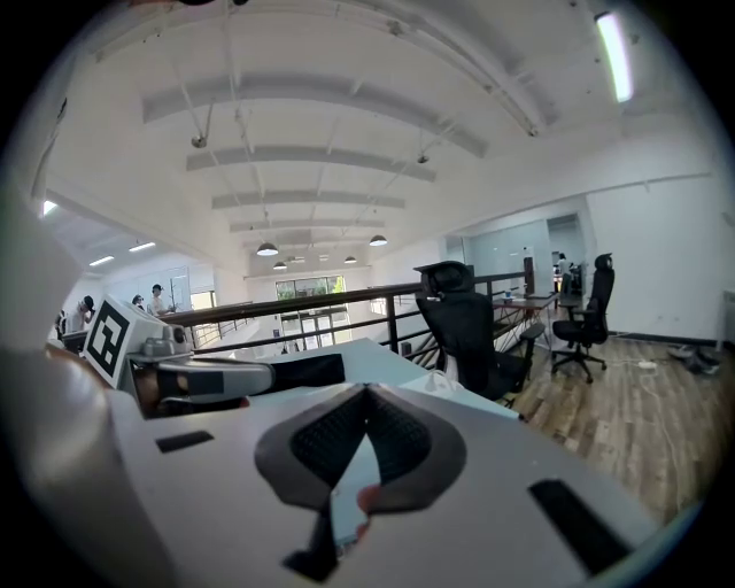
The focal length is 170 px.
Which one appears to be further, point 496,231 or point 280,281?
point 280,281

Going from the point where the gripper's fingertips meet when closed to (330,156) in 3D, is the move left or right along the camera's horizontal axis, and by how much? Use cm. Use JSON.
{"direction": "left", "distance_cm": 81.2}

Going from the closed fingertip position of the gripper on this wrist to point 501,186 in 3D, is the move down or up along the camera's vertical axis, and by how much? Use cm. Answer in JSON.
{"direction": "up", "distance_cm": 220.9}

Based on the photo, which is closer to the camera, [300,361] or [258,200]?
[300,361]

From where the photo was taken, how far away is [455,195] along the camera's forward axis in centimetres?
367.9

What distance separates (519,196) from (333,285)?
5.548 meters

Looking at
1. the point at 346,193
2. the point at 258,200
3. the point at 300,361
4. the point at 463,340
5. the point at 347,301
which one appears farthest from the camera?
the point at 346,193

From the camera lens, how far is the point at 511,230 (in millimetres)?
3510

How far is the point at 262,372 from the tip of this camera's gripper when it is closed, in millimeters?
96

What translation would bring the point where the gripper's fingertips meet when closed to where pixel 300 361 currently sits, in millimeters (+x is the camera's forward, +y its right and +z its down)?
(558, -285, 220)

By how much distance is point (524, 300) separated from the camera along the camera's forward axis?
1504 millimetres

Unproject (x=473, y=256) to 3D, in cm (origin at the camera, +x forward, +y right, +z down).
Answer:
(471.0, 309.8, -116.8)

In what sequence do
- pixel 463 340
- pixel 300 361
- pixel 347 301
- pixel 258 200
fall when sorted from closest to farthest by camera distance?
pixel 300 361, pixel 463 340, pixel 347 301, pixel 258 200

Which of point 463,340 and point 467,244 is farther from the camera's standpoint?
point 467,244

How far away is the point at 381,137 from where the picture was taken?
258.0cm

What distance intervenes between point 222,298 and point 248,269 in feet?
5.083

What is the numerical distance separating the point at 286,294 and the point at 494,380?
603.9cm

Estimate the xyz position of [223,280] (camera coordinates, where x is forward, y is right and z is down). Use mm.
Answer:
(4364, -4516, -449)

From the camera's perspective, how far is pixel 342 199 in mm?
4410

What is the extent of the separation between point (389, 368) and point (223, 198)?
5.227 m

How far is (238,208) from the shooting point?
3593 mm

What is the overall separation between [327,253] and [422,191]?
12.324ft

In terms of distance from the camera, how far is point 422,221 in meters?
4.877

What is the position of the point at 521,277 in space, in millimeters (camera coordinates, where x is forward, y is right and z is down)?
(2354, 2531, -303)

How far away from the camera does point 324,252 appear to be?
6.035 meters

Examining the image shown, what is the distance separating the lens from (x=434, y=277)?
2.662 ft

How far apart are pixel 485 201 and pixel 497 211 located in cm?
39.0
